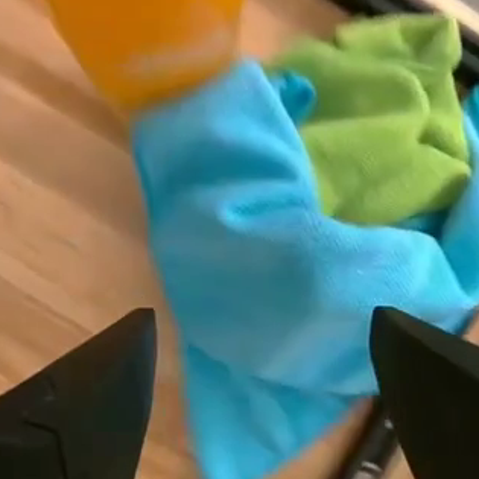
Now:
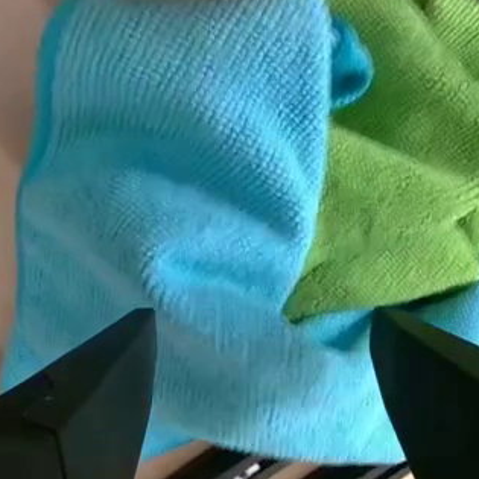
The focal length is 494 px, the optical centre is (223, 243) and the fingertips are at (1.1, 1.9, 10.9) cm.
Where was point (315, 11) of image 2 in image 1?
[253, 70]
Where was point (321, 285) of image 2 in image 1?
[352, 219]
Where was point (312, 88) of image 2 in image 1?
[270, 105]
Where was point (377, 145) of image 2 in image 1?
[338, 121]
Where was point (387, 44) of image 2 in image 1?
[316, 68]
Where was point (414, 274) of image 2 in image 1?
[415, 188]
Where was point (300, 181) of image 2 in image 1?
[286, 151]
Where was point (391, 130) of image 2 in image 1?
[345, 109]
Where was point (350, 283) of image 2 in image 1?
[371, 209]
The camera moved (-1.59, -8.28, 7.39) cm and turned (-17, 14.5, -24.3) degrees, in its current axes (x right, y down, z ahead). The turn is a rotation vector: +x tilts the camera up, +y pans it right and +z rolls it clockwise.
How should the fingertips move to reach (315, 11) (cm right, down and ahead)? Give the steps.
Same point in image 1: (253, 70)
Lens distortion: small
With the camera's turn undone = (253, 70) rotated by (17, -14.5, 24.3) degrees = (239, -109)
Shift in y = -109 - 11 = -120 px
Pixels from centre = -109 - 243 = -352 px
Depth = (focal length * move down - pixels from centre * move ahead) / shift = (494 * (-8.28) - (-352) * 7.39) / (-120) = (-4090.32 - (-2601.28)) / (-120) = -1489.04 / (-120) = 12.4 cm
Right of the camera = (x - centre x) * depth / focal length = (315 - 223) * 12.4 / 494 = 2.3 cm
Down from the camera = (y - centre y) * depth / focal length = (11 - 243) * 12.4 / 494 = -5.8 cm
Offset = (right, down, depth) - fingertips = (2.3, -5.8, 12.4) - (1.1, 1.9, 10.9) = (1.2, -7.7, 1.5) cm
Would the fingertips close on that exact spot? no
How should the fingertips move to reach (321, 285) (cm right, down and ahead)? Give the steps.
Same point in image 1: (352, 219)
Lens distortion: small
With the camera's turn undone = (352, 219) rotated by (17, -14.5, 24.3) degrees = (259, 104)
Shift in y = 104 - 285 = -181 px
Pixels from centre = 104 - 243 = -139 px
Depth = (focal length * move down - pixels from centre * move ahead) / shift = (494 * (-8.28) - (-139) * 7.39) / (-181) = (-4090.32 - (-1027.21)) / (-181) = -3063.11 / (-181) = 16.9 cm
Right of the camera = (x - centre x) * depth / focal length = (321 - 223) * 16.9 / 494 = 3.4 cm
Down from the camera = (y - centre y) * depth / focal length = (285 - 243) * 16.9 / 494 = 1.4 cm
Offset = (right, down, depth) - fingertips = (3.4, 1.4, 16.9) - (1.1, 1.9, 10.9) = (2.3, -0.5, 6.0) cm
Would the fingertips close on that exact spot? no
